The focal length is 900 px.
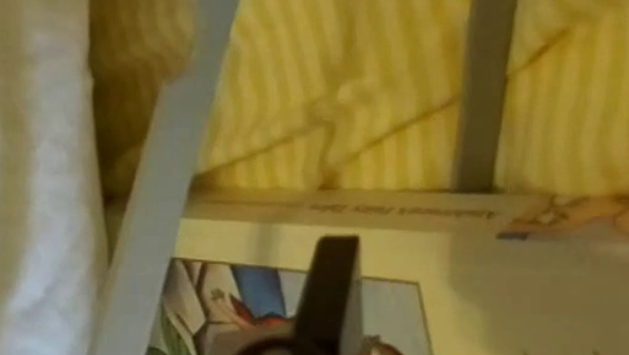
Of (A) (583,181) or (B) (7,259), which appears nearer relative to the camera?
(A) (583,181)

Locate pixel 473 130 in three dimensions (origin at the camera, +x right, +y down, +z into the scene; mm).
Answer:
(36, -11, 200)

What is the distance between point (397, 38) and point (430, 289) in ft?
0.188

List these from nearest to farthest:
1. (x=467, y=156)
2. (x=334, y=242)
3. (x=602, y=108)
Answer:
1. (x=334, y=242)
2. (x=602, y=108)
3. (x=467, y=156)

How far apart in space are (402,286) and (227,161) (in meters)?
0.068

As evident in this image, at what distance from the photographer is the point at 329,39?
21.6 cm

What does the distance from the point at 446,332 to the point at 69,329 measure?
0.102 m

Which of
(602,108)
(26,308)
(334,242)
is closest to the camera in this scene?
(334,242)

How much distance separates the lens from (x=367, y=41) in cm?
21.0

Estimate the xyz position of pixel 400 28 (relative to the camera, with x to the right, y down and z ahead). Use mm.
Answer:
(20, -34, 203)

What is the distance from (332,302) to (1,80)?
0.112 meters

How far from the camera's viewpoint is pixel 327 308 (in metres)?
0.131

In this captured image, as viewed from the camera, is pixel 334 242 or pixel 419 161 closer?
pixel 334 242

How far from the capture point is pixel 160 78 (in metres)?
0.257

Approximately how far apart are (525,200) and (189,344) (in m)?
0.112

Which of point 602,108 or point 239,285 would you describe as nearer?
point 602,108

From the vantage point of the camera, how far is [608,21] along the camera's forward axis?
17.2cm

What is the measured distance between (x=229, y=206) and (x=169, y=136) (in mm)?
56

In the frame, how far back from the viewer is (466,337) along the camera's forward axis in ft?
0.617

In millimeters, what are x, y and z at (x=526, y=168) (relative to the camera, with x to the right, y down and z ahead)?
(47, -2, 194)

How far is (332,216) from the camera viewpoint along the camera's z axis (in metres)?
0.212

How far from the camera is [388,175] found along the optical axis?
219 millimetres

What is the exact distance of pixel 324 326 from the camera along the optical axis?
0.128 m
